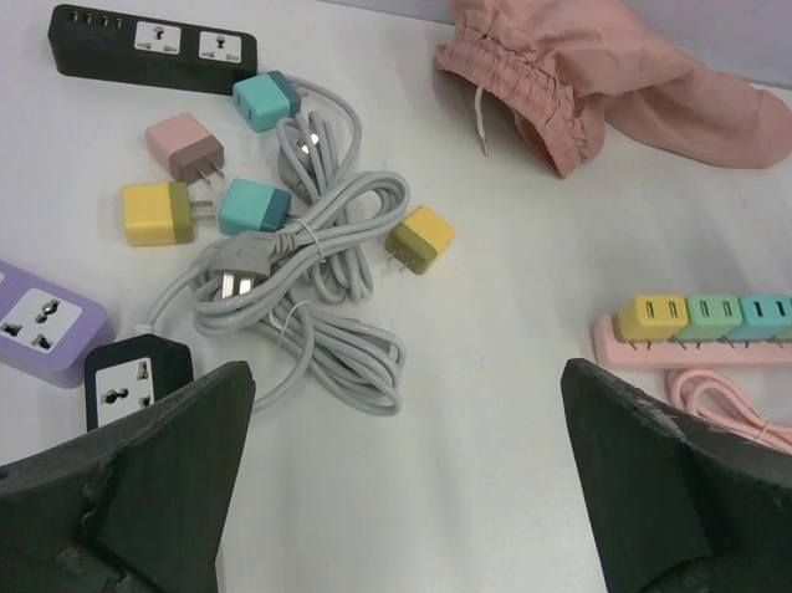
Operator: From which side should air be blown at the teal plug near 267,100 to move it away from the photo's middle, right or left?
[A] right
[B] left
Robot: A
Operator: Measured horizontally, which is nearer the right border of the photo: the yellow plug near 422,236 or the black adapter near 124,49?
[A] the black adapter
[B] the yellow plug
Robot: B
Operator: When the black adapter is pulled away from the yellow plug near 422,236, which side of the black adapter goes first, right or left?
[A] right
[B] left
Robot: B
